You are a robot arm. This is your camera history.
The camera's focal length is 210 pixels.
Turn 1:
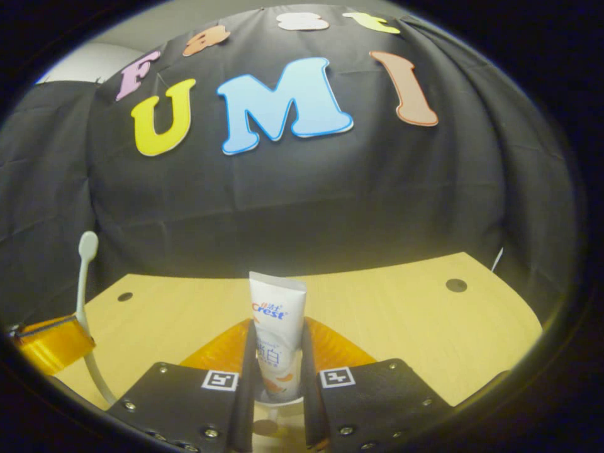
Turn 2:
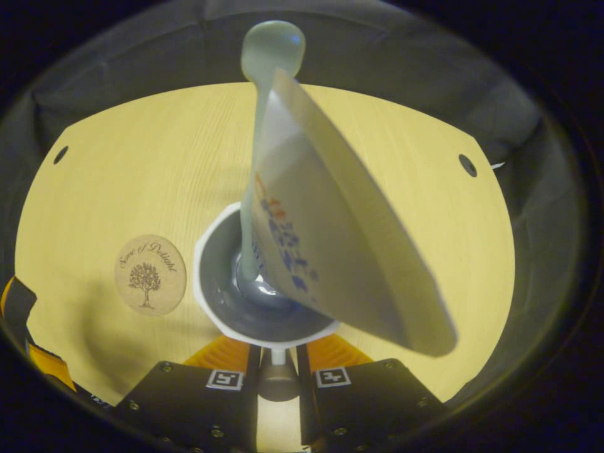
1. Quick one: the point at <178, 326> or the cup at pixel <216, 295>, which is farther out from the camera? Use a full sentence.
Comparing the point at <178, 326> and the cup at pixel <216, 295>, the more distant object is the point at <178, 326>.
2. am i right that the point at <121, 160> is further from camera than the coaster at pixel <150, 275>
yes
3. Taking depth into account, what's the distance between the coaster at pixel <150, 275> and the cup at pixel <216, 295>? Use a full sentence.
The coaster at pixel <150, 275> and the cup at pixel <216, 295> sit about 12.0 cm from each other.
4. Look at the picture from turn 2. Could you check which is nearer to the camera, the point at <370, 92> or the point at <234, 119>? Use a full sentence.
When the point at <370, 92> and the point at <234, 119> are compared by distance to the camera, the closer is the point at <234, 119>.
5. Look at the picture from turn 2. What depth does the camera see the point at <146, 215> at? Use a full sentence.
Seen from the camera, the point at <146, 215> lies at a depth of 16.8 cm.
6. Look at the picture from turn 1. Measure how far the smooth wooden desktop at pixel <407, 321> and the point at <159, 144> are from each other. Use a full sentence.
distance from the smooth wooden desktop at pixel <407, 321> to the point at <159, 144> is roughly 84.7 cm
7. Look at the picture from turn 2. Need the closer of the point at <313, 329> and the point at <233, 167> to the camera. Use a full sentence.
Out of the point at <313, 329> and the point at <233, 167>, closest to the camera is the point at <313, 329>.
